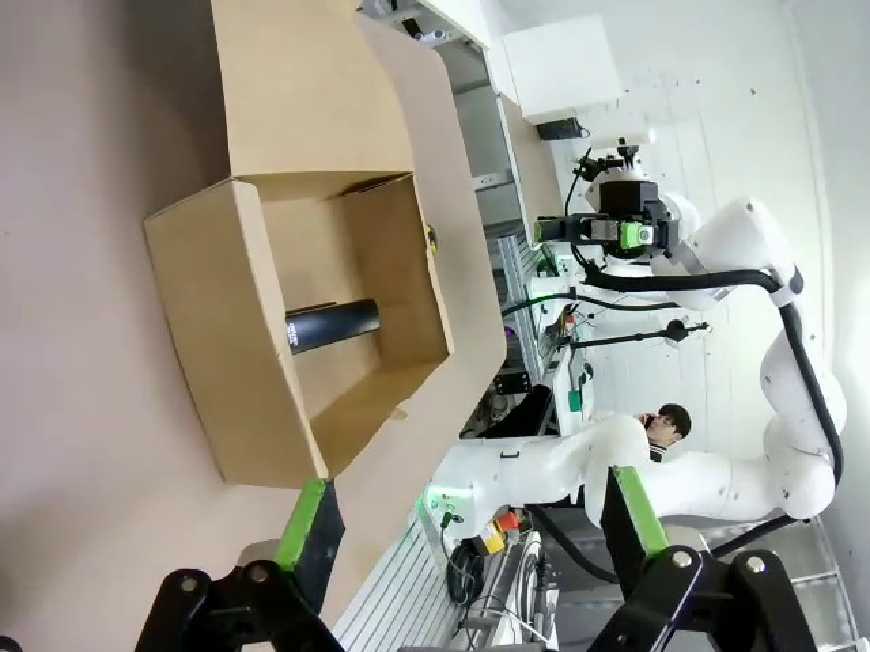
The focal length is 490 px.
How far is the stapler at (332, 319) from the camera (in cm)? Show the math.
Actual span ≈ 3.1 cm
Endpoints: (328, 302), (337, 342)
Apparent span = √((337 - 328)² + (342 - 302)²) = 41 px
Distance = focal length · actual span / apparent span = 490 · 3.1 / 41 = 37.0 cm
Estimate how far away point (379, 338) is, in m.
0.50
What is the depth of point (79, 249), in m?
0.22
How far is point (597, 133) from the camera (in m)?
2.73
